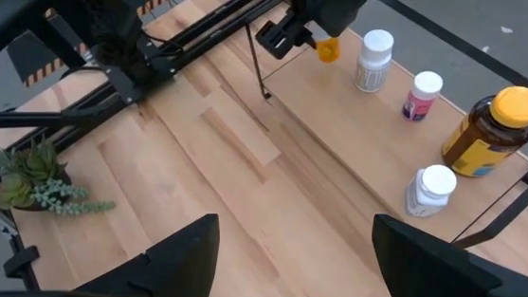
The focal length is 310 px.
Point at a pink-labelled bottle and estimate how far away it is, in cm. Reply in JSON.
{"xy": [427, 85], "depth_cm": 43.3}
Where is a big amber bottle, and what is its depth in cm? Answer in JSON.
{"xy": [497, 128], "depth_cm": 35.3}
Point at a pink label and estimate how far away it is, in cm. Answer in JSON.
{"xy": [417, 105], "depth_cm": 46.0}
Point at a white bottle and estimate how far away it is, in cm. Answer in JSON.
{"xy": [431, 186], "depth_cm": 36.7}
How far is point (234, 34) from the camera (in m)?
0.698
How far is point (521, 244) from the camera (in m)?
0.445
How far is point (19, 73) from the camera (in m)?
2.061
